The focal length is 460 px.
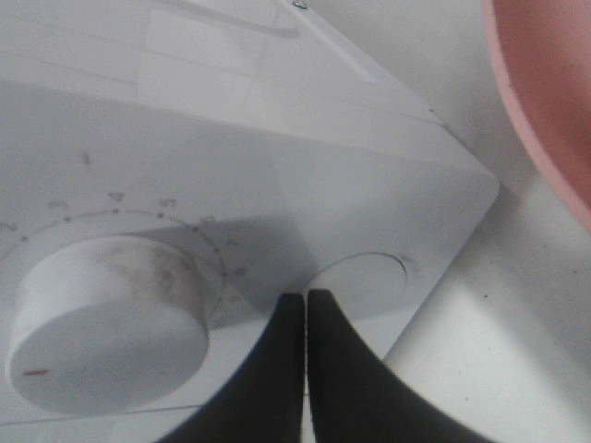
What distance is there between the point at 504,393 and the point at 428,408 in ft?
0.272

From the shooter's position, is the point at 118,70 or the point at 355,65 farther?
the point at 355,65

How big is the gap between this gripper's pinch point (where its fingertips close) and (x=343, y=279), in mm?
17

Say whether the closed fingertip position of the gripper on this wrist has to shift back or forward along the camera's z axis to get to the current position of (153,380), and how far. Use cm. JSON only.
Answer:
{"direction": "back", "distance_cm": 2.4}

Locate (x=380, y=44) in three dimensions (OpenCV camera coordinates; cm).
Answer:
(4.1, -7.7, 22.2)

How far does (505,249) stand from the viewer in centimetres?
14.4

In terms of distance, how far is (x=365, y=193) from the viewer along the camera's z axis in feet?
0.358

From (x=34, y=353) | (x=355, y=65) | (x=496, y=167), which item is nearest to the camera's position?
(x=34, y=353)

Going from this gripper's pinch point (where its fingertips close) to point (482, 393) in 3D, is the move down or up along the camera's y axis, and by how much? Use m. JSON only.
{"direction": "down", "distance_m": 0.026}

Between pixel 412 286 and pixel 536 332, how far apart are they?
0.117 ft

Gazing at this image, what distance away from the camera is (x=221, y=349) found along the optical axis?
0.406ft

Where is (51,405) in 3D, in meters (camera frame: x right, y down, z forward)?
(-0.048, 0.039, 0.092)

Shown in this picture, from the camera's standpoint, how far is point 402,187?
112 mm

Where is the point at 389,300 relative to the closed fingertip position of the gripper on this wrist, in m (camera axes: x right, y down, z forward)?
(0.027, -0.003, 0.016)

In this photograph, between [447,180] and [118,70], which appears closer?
[118,70]

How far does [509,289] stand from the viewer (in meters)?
0.141

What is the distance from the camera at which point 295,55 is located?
16.1 cm

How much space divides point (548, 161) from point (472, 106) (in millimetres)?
73

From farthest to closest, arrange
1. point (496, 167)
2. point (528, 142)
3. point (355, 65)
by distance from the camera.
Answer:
point (355, 65)
point (496, 167)
point (528, 142)

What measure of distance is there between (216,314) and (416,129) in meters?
0.077

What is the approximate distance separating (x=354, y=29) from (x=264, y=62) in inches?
5.05

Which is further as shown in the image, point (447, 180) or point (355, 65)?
point (355, 65)

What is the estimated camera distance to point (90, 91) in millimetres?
78

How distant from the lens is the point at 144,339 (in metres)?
0.089

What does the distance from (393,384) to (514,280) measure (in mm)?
81

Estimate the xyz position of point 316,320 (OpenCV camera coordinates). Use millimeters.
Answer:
(4, 25, 99)

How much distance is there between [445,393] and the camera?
0.508 feet
